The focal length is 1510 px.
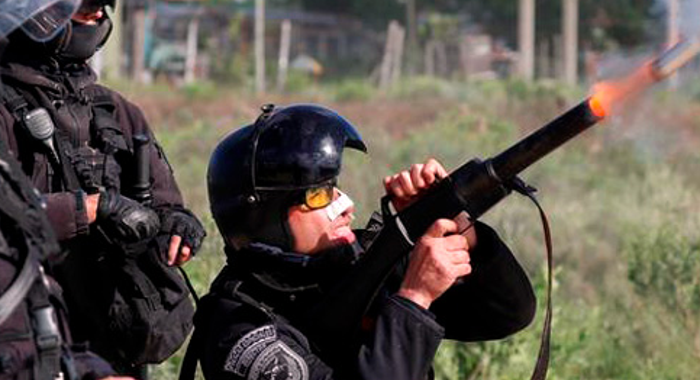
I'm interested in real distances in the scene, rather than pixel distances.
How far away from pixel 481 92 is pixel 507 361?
17613 millimetres

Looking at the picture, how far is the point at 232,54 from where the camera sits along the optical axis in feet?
123

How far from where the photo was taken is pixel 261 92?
98.4ft

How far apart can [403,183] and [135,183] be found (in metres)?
1.49

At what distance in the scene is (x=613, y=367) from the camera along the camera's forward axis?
811 centimetres

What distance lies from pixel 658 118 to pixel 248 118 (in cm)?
569

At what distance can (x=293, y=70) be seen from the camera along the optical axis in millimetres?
38374

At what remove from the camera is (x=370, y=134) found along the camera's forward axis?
18.3 m

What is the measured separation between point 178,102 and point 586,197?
37.8 ft

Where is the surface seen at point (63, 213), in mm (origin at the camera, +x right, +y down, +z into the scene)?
(-806, 67, 4286)

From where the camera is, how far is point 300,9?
60.3 metres

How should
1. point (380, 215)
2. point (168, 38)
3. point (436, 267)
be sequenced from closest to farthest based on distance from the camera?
point (436, 267) → point (380, 215) → point (168, 38)

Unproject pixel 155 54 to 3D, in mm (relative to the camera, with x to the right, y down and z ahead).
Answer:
(-6156, -4300, 48132)

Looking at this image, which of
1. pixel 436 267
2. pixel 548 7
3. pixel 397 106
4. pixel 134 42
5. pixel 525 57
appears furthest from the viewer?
pixel 548 7

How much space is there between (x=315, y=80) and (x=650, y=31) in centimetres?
1080

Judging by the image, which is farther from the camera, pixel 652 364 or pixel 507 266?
pixel 652 364

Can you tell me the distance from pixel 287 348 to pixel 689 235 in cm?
618

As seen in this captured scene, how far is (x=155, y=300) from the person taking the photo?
15.6 ft

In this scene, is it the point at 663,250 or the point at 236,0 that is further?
the point at 236,0

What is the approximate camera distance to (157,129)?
20.3m

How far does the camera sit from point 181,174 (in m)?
13.5

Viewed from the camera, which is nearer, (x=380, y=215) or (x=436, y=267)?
(x=436, y=267)

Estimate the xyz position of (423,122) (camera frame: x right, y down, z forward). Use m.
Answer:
(1.03, -0.94, 21.06)
